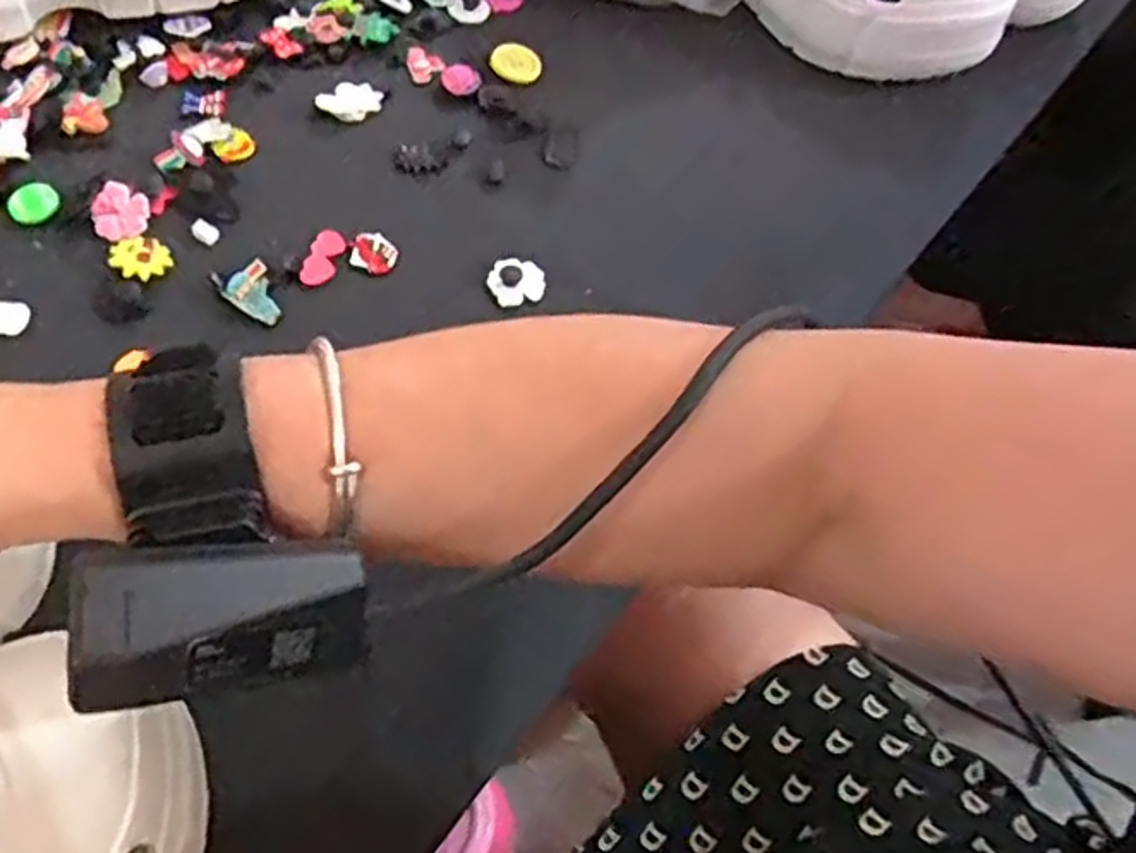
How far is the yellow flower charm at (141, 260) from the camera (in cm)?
47.8
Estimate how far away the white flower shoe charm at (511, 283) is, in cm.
48.3
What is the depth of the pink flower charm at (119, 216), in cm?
49.0
